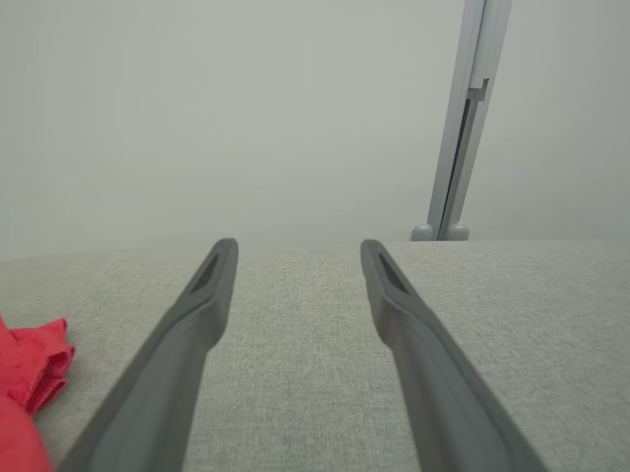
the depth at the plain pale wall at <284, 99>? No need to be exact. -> 51 centimetres
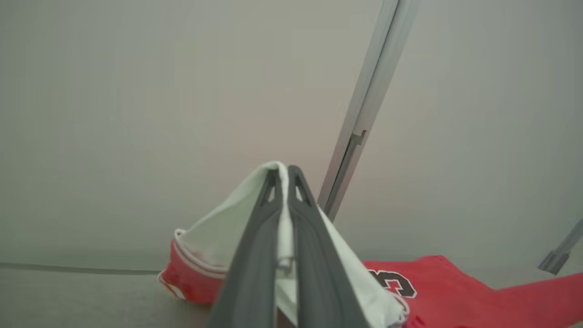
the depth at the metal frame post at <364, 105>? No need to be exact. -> 44 centimetres
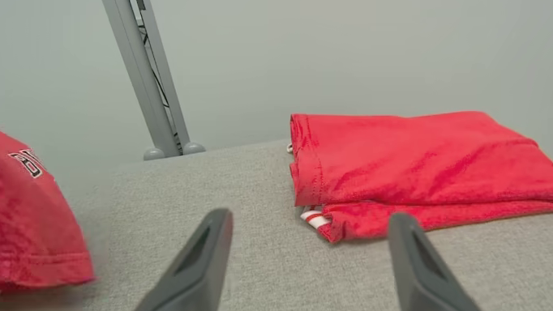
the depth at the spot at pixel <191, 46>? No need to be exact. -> 64 centimetres
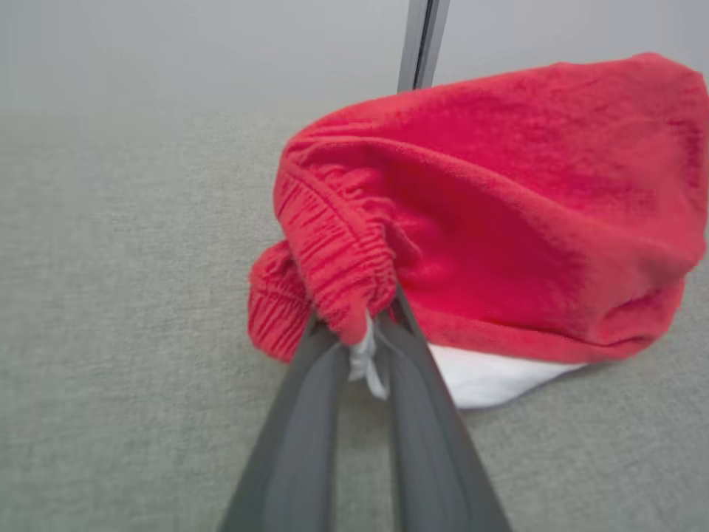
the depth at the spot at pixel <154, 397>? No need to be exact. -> 13 centimetres
